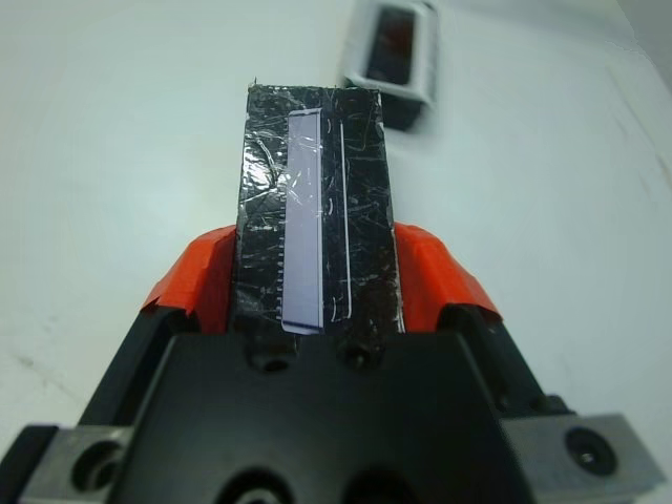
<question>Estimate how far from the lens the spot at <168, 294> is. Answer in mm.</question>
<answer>around 81 millimetres</answer>
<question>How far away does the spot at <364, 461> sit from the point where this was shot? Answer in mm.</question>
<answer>around 42 millimetres</answer>
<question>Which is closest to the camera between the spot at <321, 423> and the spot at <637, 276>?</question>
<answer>the spot at <321, 423></answer>
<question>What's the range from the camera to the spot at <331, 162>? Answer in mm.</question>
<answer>around 127 millimetres</answer>
